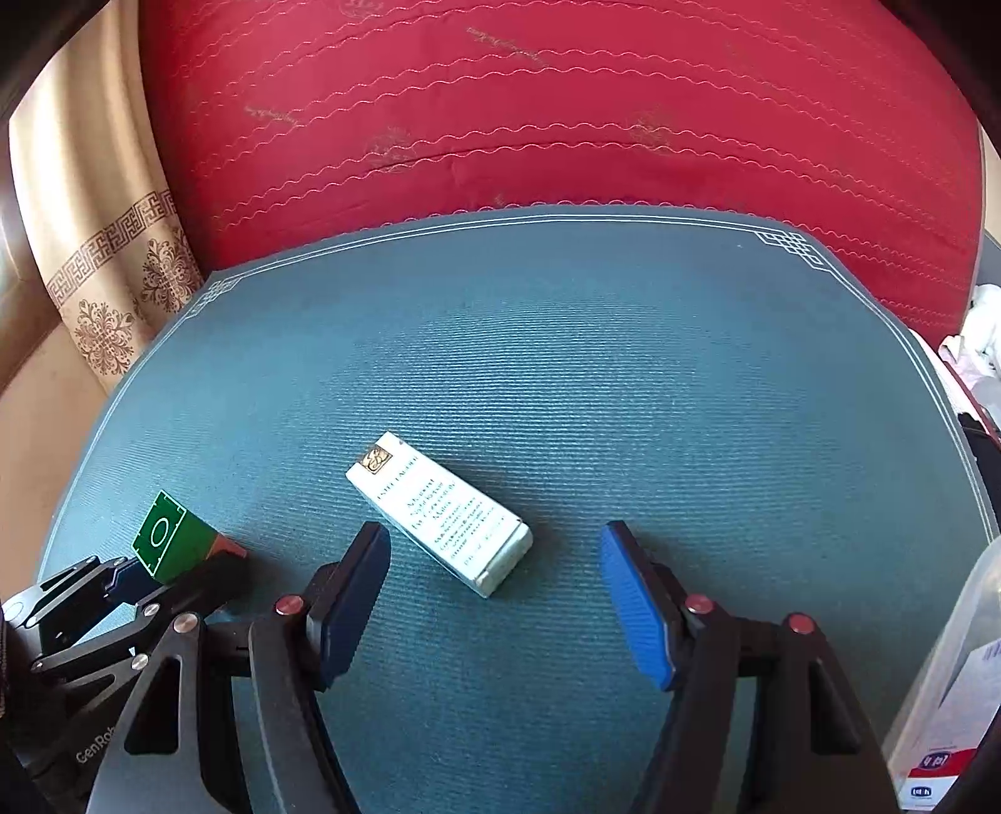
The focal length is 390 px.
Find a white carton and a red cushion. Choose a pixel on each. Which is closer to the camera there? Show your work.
White carton: at (437, 511), depth ≈ 11.5 cm
Red cushion: at (532, 113), depth ≈ 32.3 cm
Comparison: 11.5 < 32.3
Answer: white carton
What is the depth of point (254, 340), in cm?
25.7
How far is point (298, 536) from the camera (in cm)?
14.2
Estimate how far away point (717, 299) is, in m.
0.208
